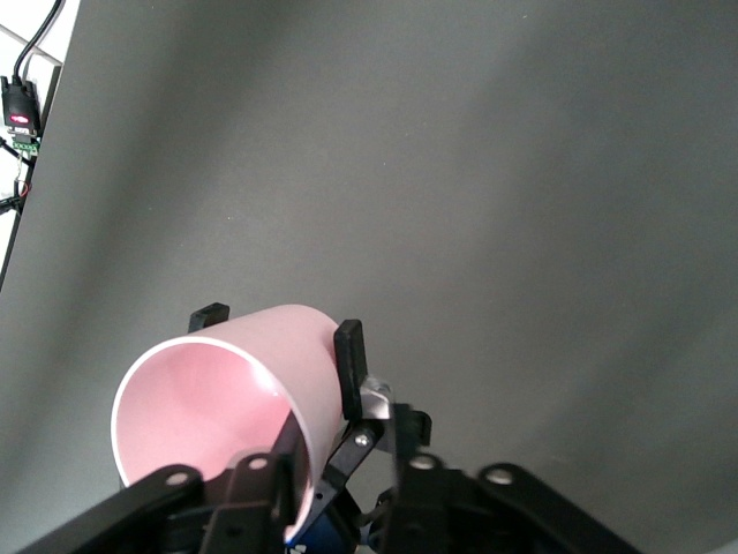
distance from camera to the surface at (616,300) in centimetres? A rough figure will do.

Roughly 57 cm.

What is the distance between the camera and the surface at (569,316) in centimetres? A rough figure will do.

Roughly 58 cm.

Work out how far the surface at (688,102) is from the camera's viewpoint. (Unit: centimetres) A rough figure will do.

Roughly 47 cm.

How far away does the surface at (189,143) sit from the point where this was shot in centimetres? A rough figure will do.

Roughly 53 cm.

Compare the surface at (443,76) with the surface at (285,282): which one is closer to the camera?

The surface at (443,76).

